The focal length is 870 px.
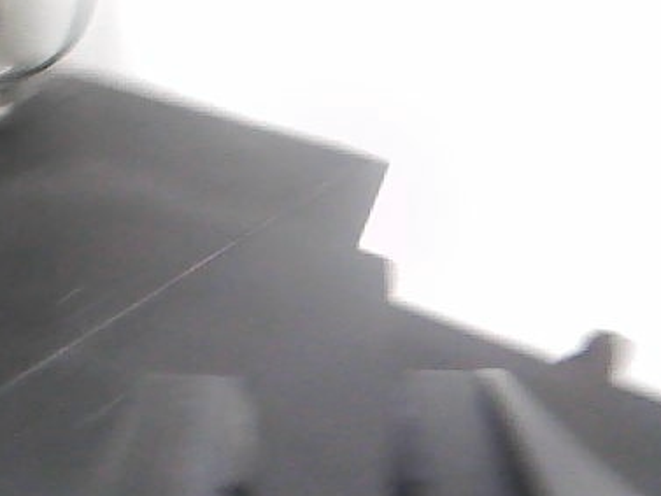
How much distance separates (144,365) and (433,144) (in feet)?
1.258

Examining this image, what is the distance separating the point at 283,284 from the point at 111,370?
150 millimetres

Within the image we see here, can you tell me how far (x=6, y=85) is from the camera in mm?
895

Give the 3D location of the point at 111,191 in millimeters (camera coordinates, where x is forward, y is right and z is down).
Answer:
(790, -201, -52)

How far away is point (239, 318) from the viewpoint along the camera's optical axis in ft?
2.004

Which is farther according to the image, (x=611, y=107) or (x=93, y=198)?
(x=93, y=198)

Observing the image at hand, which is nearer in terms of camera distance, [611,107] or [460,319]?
[460,319]

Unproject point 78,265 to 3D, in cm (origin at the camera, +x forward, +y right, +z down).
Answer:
(67.1, -19.5, 1.3)

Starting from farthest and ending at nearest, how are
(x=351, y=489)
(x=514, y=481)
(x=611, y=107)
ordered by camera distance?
(x=611, y=107) > (x=351, y=489) > (x=514, y=481)

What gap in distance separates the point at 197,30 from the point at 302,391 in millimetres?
480

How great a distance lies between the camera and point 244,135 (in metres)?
0.892

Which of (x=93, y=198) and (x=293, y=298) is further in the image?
(x=93, y=198)

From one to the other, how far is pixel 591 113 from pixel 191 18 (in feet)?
1.391

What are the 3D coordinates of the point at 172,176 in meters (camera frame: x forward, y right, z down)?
(0.822, -0.150, -0.069)

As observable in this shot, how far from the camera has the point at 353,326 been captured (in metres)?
0.605

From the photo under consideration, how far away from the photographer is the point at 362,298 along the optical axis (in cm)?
63.7

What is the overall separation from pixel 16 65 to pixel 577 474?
0.938m

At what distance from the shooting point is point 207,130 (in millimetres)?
908

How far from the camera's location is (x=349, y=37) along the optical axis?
2.558 ft

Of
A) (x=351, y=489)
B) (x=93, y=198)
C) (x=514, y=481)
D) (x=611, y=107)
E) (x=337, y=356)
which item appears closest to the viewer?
(x=514, y=481)

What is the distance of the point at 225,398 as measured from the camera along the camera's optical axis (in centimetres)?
11.1

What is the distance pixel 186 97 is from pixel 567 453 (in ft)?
2.868

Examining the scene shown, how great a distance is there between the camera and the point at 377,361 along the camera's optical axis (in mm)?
569
